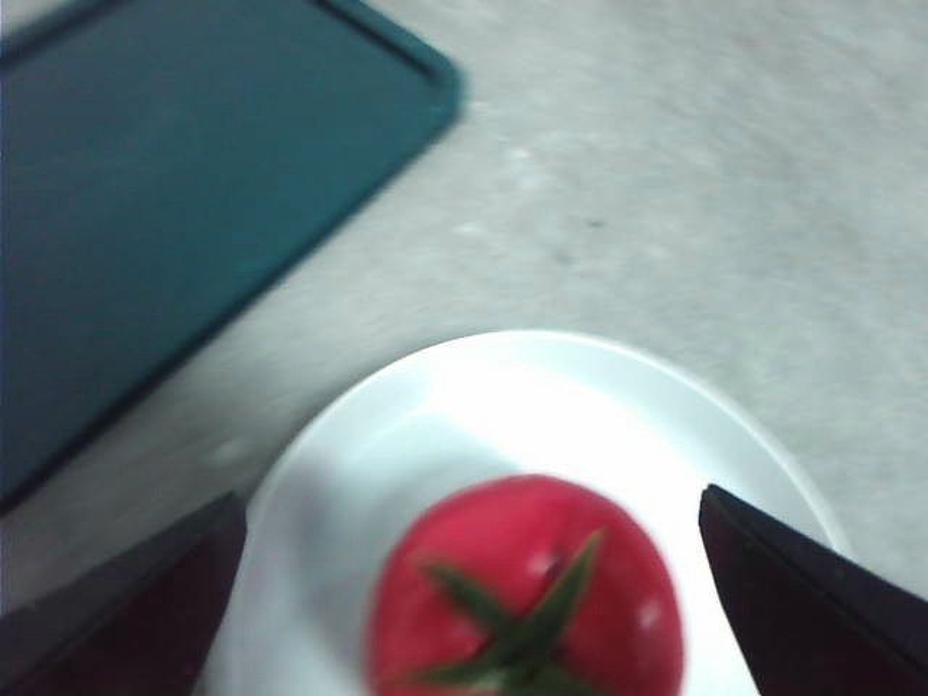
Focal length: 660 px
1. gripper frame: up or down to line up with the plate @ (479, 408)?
down
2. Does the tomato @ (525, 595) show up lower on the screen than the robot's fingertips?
yes
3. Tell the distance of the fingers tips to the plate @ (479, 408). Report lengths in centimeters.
~10.7 cm
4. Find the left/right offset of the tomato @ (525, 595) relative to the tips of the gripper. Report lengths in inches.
right: 0.4 in
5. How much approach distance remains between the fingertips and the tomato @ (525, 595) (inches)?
~0.6 in
